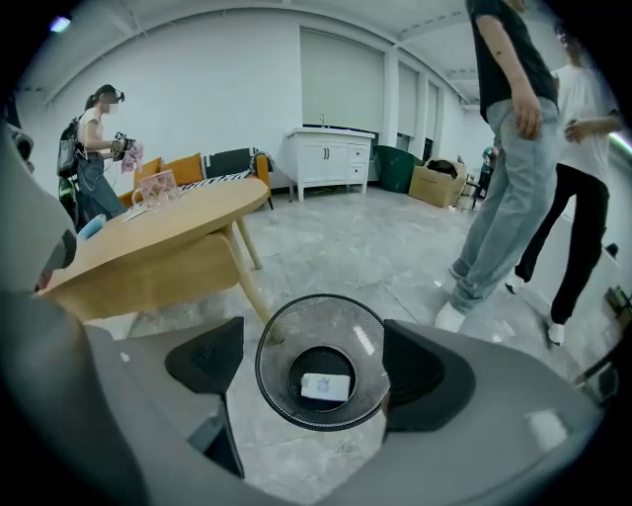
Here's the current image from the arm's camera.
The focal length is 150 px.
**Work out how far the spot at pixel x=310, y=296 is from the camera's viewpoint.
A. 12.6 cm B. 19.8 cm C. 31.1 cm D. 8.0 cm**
C

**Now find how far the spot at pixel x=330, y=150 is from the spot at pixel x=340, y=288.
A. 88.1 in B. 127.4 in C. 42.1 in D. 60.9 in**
D

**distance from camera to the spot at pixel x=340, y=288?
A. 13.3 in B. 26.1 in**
B

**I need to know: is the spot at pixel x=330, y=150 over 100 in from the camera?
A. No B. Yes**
A

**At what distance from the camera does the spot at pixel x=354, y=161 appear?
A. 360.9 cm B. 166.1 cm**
B

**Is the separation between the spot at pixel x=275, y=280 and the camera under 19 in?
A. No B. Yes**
A

